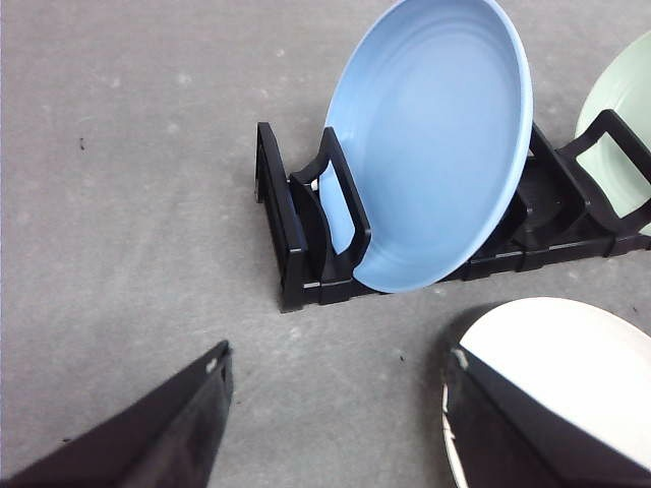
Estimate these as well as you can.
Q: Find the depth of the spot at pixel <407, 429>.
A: 31.2 centimeters
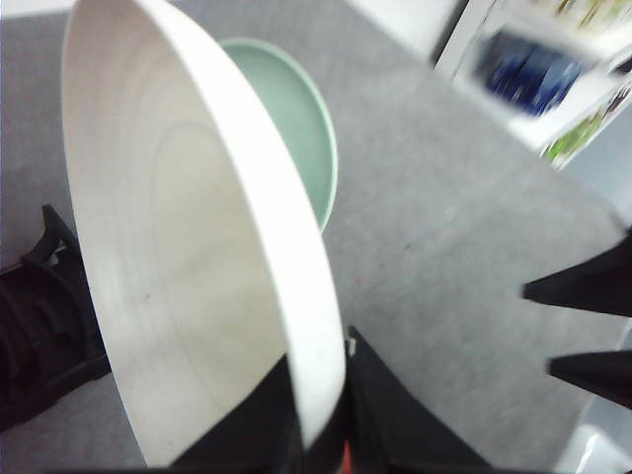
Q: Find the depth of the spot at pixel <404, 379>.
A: 42.8 centimeters
